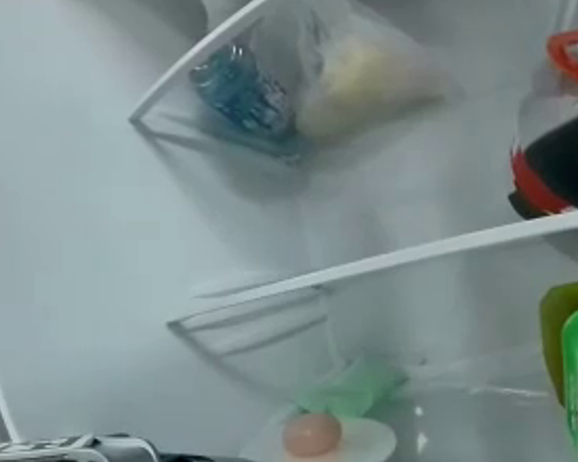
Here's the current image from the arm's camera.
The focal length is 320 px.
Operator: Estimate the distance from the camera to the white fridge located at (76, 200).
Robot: 0.249 m
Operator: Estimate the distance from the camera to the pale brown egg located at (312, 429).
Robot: 0.252 m
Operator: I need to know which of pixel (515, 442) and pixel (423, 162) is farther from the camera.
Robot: Pixel (423, 162)
